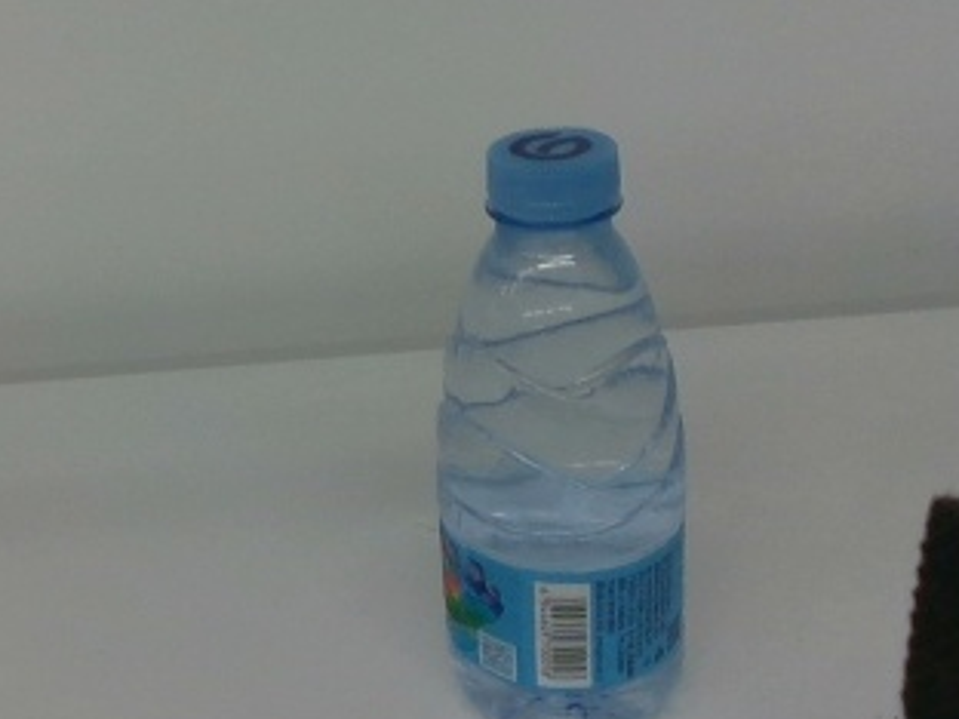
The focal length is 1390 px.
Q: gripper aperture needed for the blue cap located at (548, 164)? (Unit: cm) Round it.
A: 3 cm wide.
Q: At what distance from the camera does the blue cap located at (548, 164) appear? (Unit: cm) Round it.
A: Maybe 31 cm.
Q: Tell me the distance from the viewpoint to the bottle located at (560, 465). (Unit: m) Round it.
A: I'd say 0.33 m.
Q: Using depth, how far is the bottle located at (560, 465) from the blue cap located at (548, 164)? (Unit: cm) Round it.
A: roughly 7 cm
